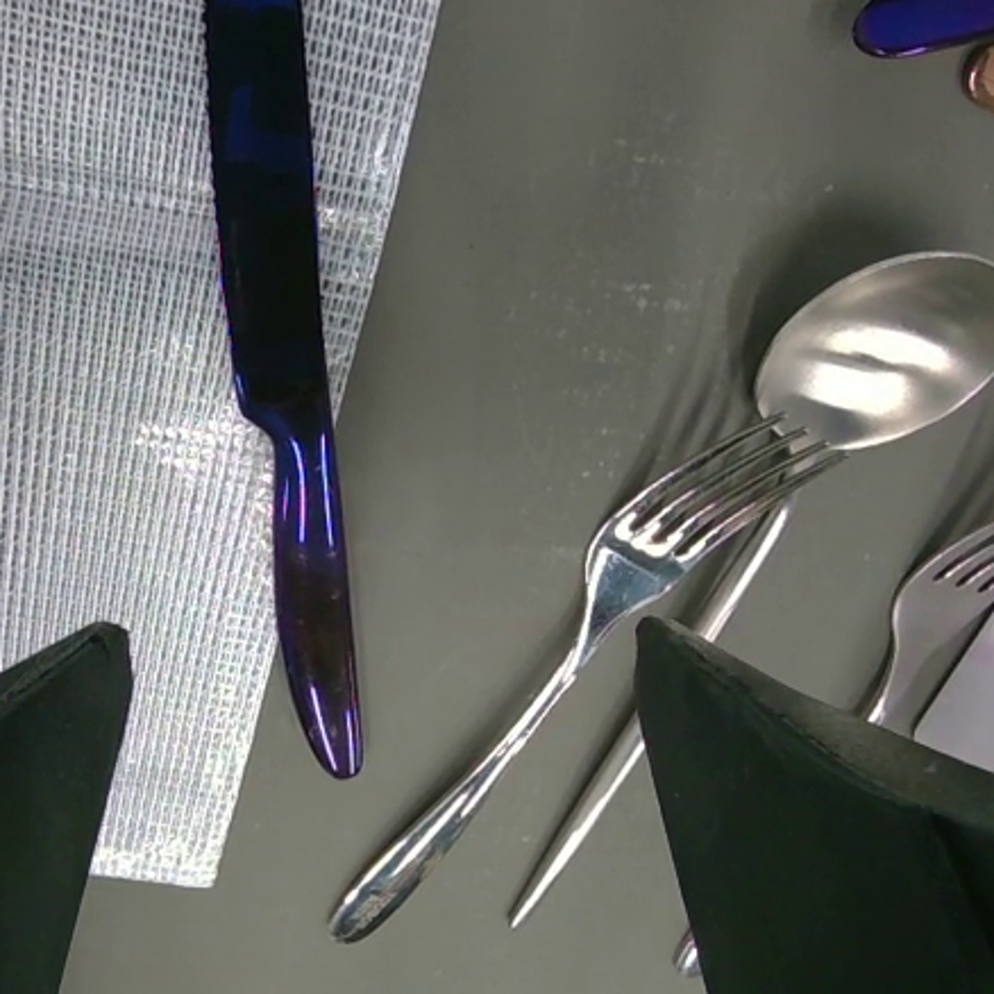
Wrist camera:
Q1. Check whether the silver fork @ (720,491) lies right of the TCP.
[A] No
[B] Yes
A1. B

Q2. Check whether the dark blue knife @ (253,17) lies right of the TCP.
[A] No
[B] Yes
A2. A

Q3. Check whether the purple spoon @ (922,17) lies right of the TCP.
[A] Yes
[B] No
A3. A

Q4. Check whether the silver spoon @ (902,339) lies right of the TCP.
[A] No
[B] Yes
A4. B

Q5. Give the along-axis distance from the fingertip plane to the silver spoon @ (902,339).
[A] 9 centimeters
[B] 6 centimeters
[C] 15 centimeters
A5. B

